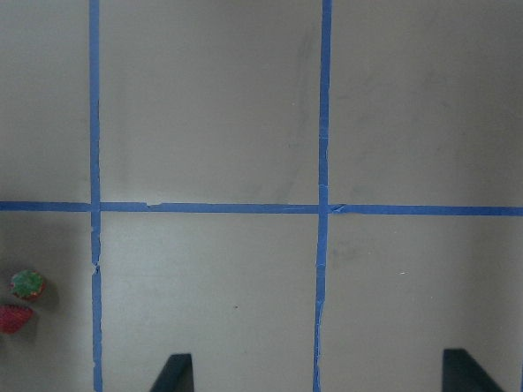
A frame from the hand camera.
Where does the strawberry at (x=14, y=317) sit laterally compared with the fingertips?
left by 29.4 cm
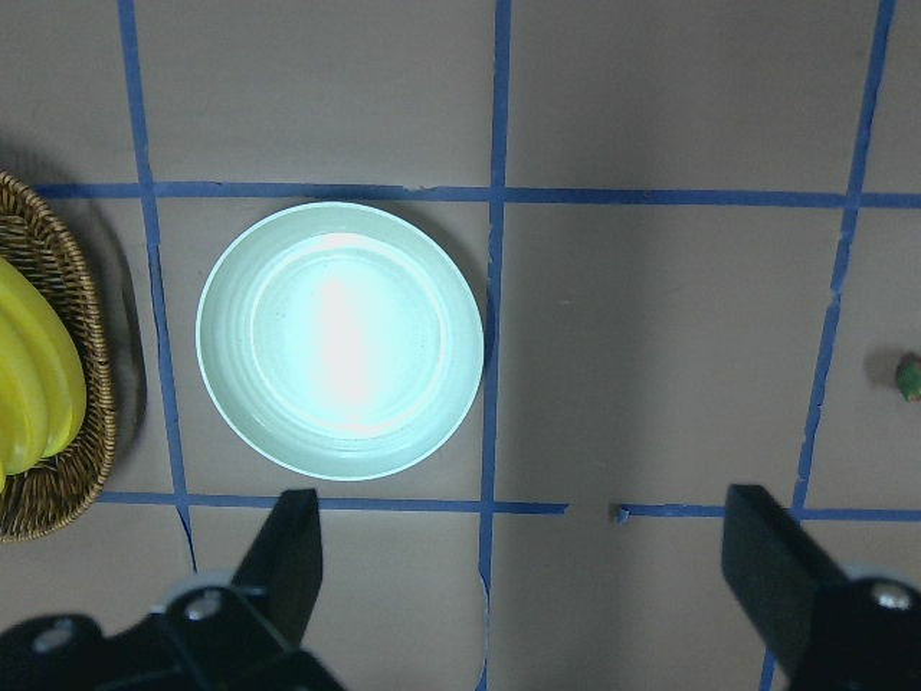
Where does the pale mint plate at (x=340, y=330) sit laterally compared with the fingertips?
left by 11.1 cm
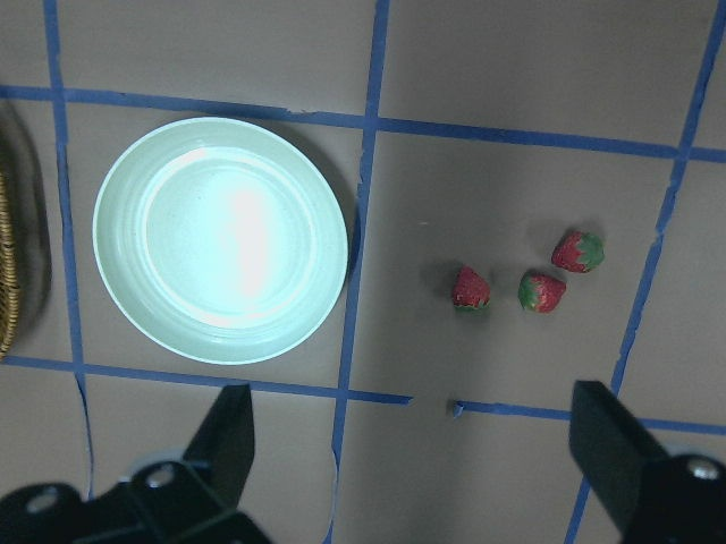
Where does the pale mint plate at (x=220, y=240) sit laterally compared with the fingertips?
left by 13.9 cm
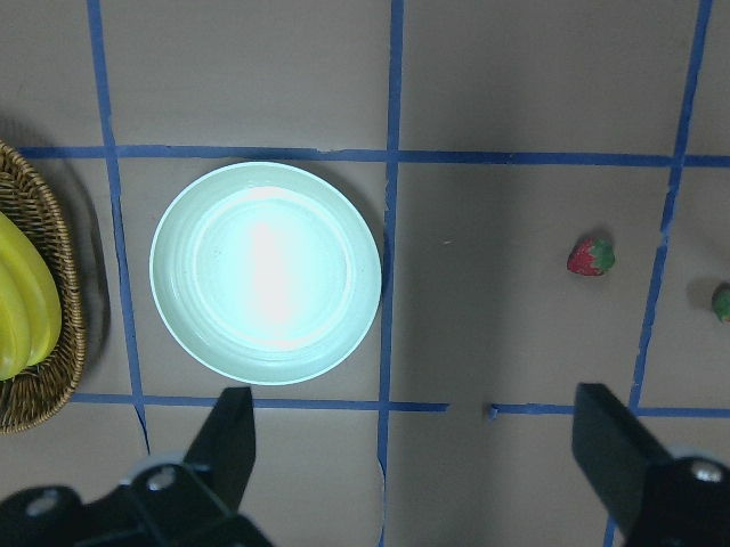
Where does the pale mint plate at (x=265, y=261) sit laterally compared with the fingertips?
left by 11.4 cm
